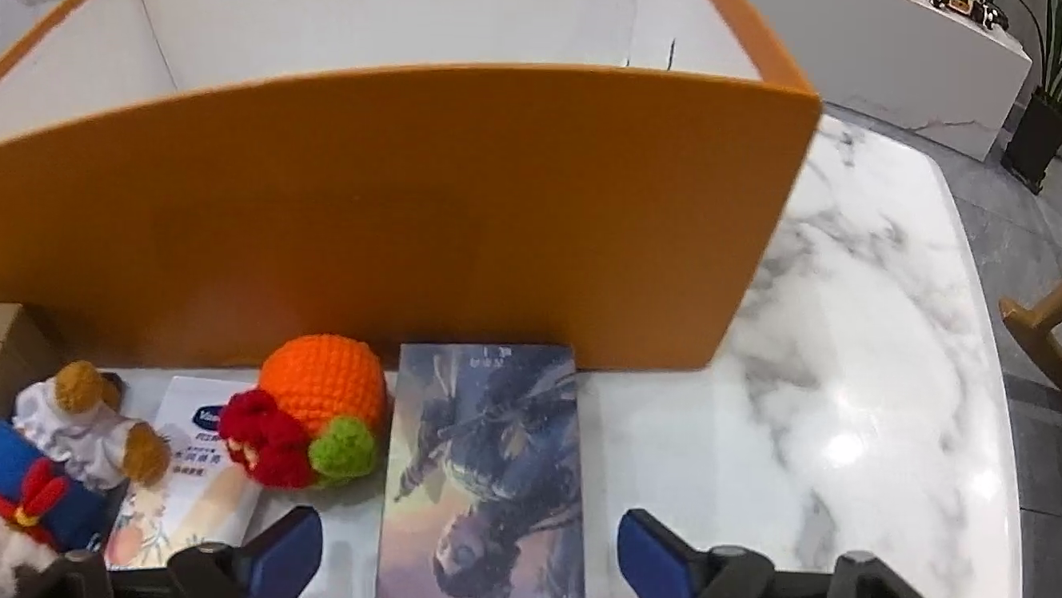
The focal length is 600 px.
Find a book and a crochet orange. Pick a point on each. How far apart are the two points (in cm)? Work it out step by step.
Book: at (486, 477), depth ≈ 16.1 cm
Crochet orange: at (314, 413), depth ≈ 16.0 cm
Gap in the image plane ≈ 5.1 cm
Depth gap = 16.1 - 16.0 = 0.1 cm
Straight-line distance = √(gap in the image plane² + depth gap²) = √(5.1² + 0.1²) = 5.1 cm
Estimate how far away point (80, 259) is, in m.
0.151
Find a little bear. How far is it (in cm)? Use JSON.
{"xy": [82, 421], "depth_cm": 15.7}
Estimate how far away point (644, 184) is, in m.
0.142
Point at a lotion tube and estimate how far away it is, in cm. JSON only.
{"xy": [194, 493], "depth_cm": 17.0}
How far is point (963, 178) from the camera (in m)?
0.958
